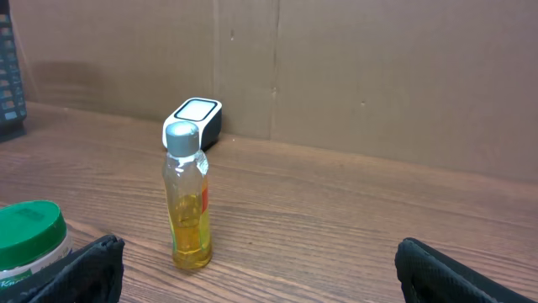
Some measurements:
Compared with the left side of the image, does the right side show less or more of the bottle at (187,198)? Answer: less
If the green-lidded jar were pushed directly toward the centre of the photo, which way would it move in the image, left or right? Answer: right
To carry the green-lidded jar over to the bottle at (187,198), should the arm head toward the right side of the frame? Answer: yes
